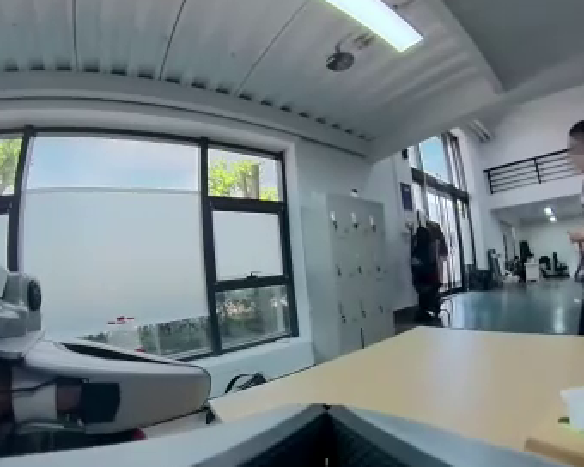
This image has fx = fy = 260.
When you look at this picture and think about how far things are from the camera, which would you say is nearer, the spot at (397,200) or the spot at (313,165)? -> spot at (313,165)
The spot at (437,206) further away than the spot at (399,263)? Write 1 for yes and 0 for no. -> 1
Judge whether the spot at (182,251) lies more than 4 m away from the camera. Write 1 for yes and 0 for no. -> 0
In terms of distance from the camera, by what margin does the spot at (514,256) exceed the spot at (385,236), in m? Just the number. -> 1.15
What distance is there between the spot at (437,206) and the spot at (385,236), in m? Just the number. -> 2.33
